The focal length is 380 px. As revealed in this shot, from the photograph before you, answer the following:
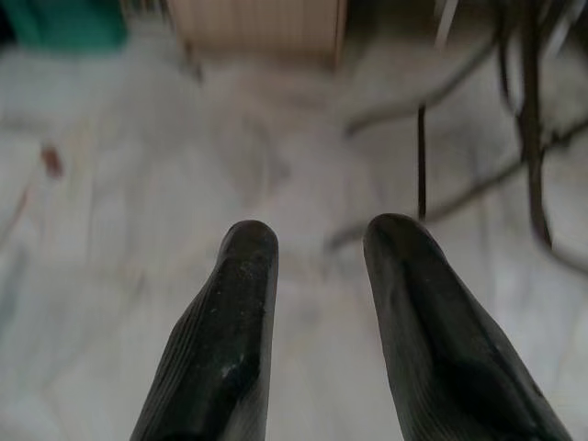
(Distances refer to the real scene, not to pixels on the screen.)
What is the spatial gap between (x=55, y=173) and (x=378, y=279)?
119.8 cm

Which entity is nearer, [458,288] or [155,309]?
[458,288]

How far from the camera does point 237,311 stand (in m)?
0.062

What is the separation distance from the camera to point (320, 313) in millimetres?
797

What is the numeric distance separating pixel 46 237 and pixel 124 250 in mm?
214

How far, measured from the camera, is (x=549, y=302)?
0.809m

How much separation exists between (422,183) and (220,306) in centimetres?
78.9

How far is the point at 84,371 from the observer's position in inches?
30.18

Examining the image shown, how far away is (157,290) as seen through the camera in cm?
83.6

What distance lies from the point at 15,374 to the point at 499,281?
3.503ft

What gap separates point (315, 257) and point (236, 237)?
2.579ft

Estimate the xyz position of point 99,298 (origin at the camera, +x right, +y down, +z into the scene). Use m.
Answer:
(-0.446, 0.184, 0.835)

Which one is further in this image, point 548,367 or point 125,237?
point 125,237

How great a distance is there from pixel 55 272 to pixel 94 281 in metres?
0.103

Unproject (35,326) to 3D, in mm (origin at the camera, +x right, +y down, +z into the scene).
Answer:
(-577, 243, 813)

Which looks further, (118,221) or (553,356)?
(118,221)

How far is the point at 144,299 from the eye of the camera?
0.828 meters

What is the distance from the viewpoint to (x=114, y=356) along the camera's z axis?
77.5 centimetres

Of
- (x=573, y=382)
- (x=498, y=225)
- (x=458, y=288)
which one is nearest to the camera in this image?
(x=458, y=288)

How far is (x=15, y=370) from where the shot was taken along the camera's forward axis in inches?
30.60

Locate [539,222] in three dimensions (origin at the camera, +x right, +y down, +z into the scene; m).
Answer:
(0.443, 0.011, 0.671)

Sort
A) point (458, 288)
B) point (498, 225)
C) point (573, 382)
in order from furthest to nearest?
point (498, 225), point (573, 382), point (458, 288)

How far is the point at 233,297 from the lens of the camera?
65 mm
